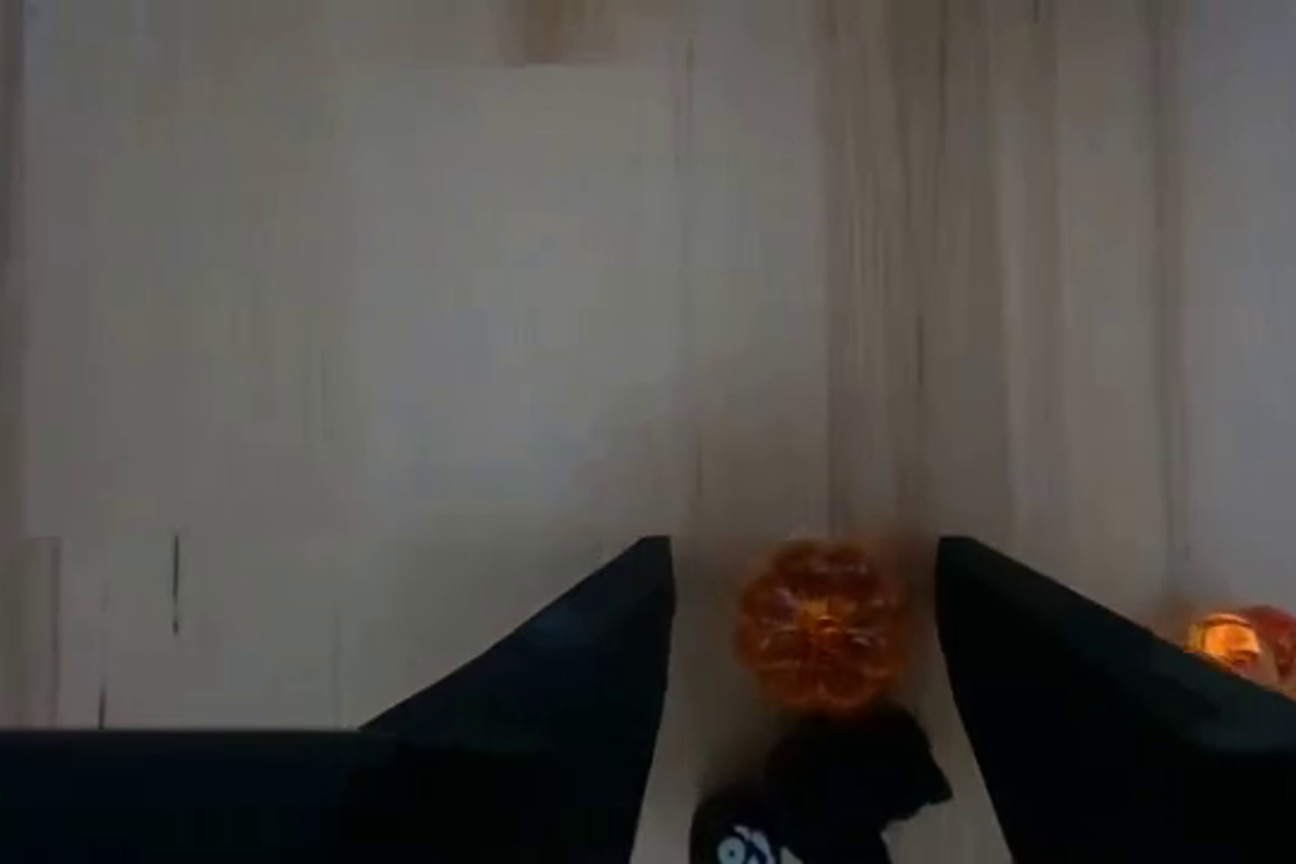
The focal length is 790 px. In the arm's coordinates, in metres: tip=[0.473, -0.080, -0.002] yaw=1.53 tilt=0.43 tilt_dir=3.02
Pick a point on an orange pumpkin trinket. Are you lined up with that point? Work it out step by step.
Orange pumpkin trinket: pixel (822, 627)
Spot straight below the gripper: (806, 567)
Gap right in the image: about 0.000 m
Gap up in the image: about -0.007 m
Image right, in the arm's axes = (cos(yaw), sin(yaw)) = (cos(1.53), sin(1.53)) = (0.041, 0.999)
Image up, in the arm's axes = (-sin(yaw), cos(yaw)) = (-0.999, 0.041)
Move = gap right * image right + gap up * image up = 0.000 * (0.041, 0.999) + (-0.007) * (-0.999, 0.041) = (0.007, 0.000) m
Target = tip + move = (0.473, -0.080) + (0.007, 0.000) = (0.480, -0.080) m
Length of the move = sqrt(0.007^2 + 0.000^2) = 0.007 m
Lined up (within 0.02 m)? 0.007 < 0.02, so yes
